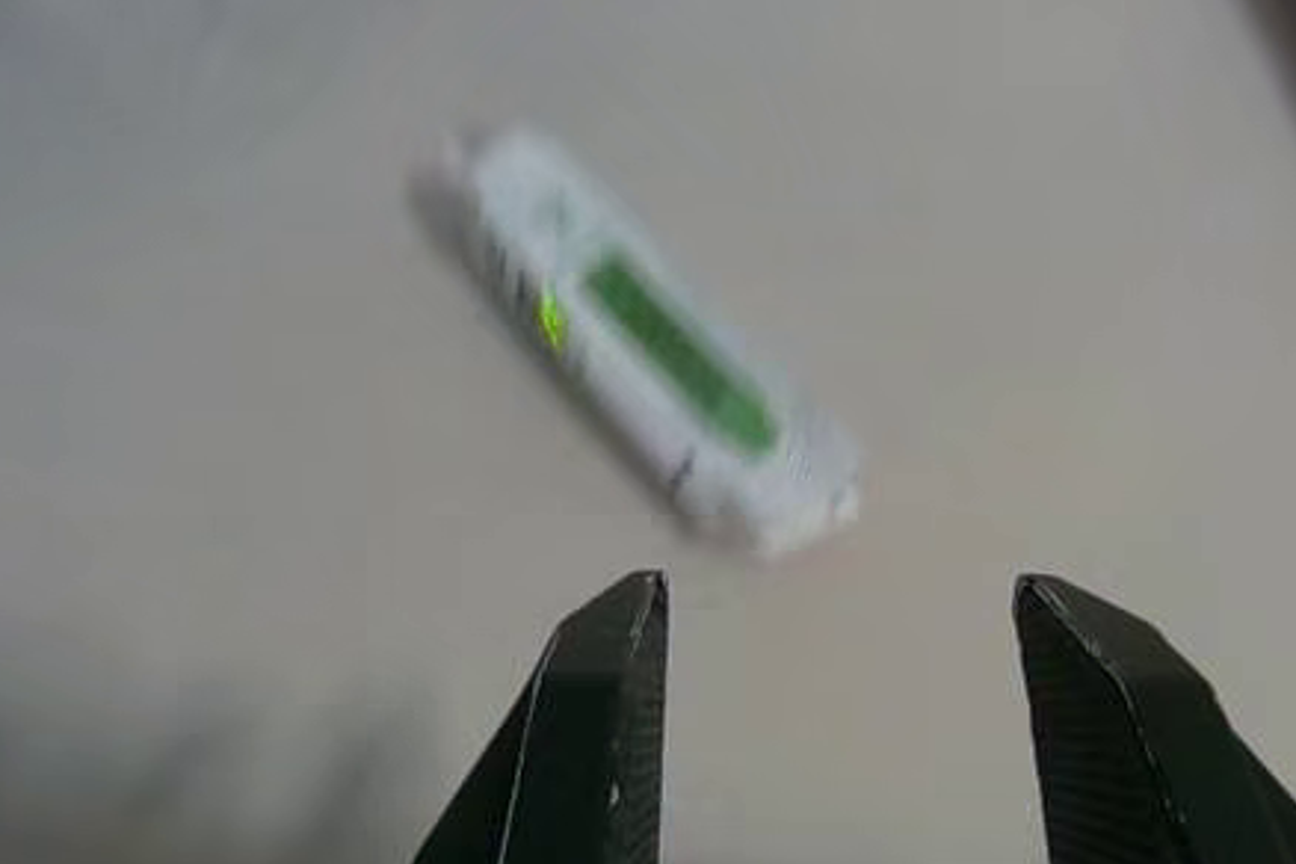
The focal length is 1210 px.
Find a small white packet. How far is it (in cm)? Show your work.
Location: (750, 460)
Edge pixels: (590, 397), (691, 298)
Size in the image = sqrt((691 - 590)^2 + (397 - 298)^2) = 141 px
Real size: about 4.0 cm
Distance from the camera = focal length * real size / size in the image = 1210 * 4.0 / 141 = 34.3 cm
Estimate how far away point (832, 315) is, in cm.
37.9
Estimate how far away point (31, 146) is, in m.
0.382
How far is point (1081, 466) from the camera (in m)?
0.367
